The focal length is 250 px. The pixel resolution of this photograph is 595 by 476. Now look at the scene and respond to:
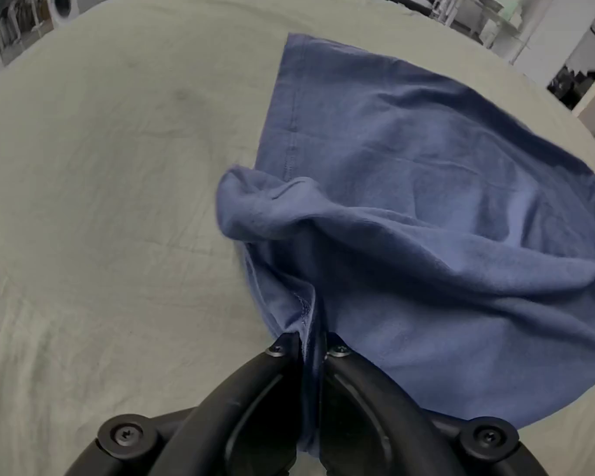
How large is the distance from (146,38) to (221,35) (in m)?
0.104

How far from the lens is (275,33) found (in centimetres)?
21.9

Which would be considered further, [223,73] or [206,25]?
[206,25]

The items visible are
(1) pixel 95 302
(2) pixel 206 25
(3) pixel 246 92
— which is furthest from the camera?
(2) pixel 206 25

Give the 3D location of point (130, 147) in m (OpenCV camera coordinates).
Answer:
(-0.104, -0.054, 0.125)

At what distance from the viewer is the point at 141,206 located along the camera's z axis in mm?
111

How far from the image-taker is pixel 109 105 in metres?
0.141

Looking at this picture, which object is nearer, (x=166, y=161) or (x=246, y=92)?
(x=166, y=161)

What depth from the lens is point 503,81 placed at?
32.8 centimetres

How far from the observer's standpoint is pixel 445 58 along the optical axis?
0.286m

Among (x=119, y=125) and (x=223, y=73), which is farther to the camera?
(x=223, y=73)

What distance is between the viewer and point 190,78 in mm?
161

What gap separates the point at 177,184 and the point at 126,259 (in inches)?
1.82

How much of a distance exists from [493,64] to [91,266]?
799 millimetres

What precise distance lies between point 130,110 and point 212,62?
85 mm

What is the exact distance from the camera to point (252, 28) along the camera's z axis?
22.0 cm

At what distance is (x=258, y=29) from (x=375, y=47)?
0.481 ft

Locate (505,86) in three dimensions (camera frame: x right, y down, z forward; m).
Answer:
(0.415, -0.299, 0.313)

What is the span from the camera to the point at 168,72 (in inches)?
6.46

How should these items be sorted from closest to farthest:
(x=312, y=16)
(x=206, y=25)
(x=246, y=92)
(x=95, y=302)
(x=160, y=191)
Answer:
(x=95, y=302)
(x=160, y=191)
(x=246, y=92)
(x=206, y=25)
(x=312, y=16)

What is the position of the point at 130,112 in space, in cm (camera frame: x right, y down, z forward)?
(-12.3, -8.9, 13.9)

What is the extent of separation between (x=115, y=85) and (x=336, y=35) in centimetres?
25.5

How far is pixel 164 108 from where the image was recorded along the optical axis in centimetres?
14.3
